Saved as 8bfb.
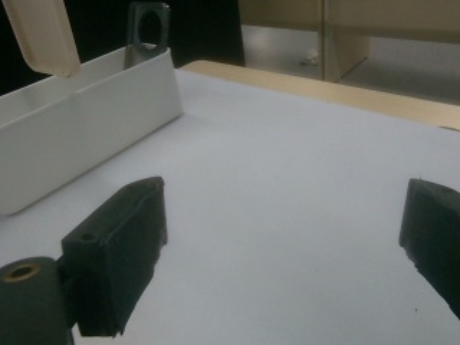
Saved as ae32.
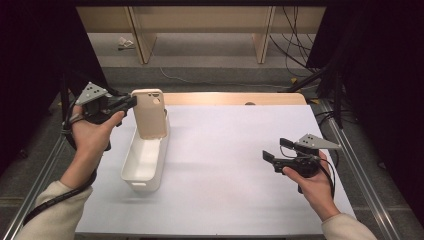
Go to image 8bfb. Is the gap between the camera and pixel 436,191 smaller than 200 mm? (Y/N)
Y

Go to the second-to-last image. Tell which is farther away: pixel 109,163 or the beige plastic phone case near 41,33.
pixel 109,163

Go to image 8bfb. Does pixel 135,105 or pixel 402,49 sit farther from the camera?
pixel 402,49

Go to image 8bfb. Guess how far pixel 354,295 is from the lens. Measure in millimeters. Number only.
217

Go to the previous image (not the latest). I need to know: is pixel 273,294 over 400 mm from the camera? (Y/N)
N

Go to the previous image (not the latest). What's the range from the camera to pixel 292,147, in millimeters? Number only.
364

